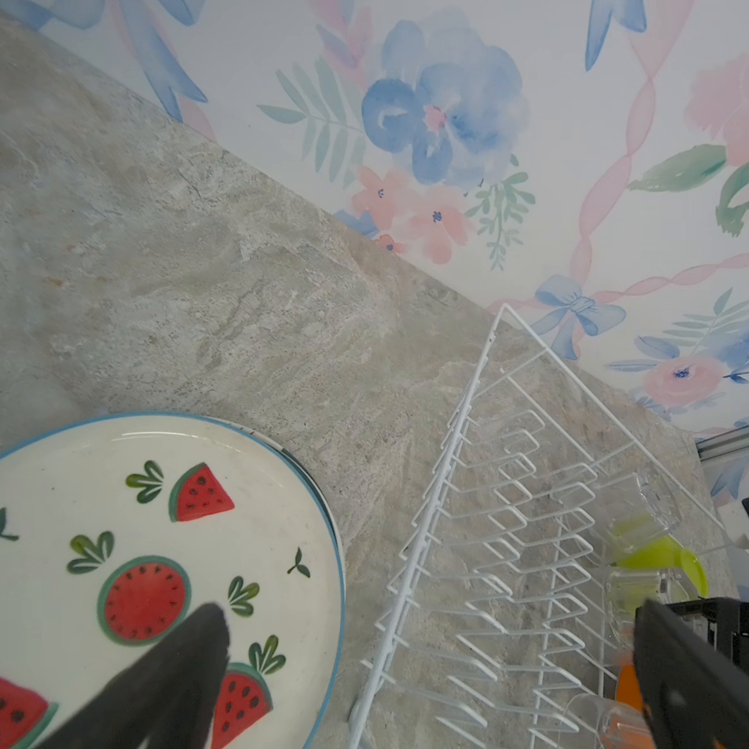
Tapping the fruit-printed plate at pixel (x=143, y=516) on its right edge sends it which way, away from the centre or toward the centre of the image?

away from the centre

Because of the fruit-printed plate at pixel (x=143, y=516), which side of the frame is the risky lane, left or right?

left

